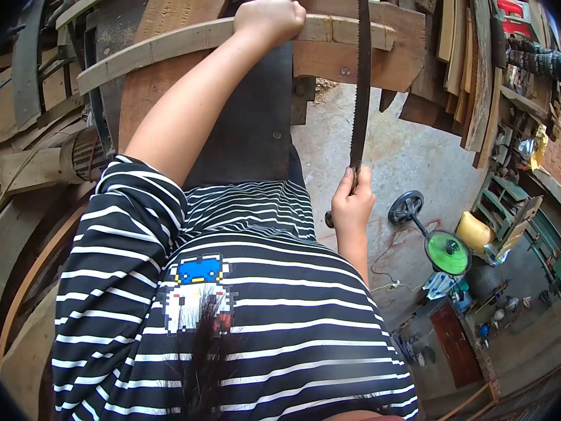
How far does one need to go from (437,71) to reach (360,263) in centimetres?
43.6

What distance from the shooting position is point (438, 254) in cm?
132.2

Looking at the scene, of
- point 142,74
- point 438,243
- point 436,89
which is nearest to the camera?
point 142,74

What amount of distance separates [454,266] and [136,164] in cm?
187.5

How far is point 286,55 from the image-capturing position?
318mm

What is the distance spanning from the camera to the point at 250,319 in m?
0.136

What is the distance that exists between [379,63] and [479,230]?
2698 mm

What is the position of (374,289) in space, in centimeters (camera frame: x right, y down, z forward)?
(139.9, 118.7, 285.9)

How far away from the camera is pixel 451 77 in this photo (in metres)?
0.264

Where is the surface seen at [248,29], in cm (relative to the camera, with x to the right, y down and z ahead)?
(-4.2, -23.7, 20.6)

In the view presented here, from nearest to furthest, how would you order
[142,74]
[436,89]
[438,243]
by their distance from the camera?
[142,74]
[436,89]
[438,243]

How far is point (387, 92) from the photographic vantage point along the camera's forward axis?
1.148ft

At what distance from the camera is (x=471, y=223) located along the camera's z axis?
186.5 centimetres

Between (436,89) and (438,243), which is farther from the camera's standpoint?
(438,243)

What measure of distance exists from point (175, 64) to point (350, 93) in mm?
1098

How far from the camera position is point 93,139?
489 millimetres

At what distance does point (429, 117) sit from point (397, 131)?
1.087 m

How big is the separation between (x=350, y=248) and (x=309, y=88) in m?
0.347

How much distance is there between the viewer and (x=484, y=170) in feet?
5.295

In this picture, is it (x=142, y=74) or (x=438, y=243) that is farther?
(x=438, y=243)

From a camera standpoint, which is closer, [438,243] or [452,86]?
[452,86]

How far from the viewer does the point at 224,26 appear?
0.742ft

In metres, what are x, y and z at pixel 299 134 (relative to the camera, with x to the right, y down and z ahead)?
(0.114, -0.459, 1.241)
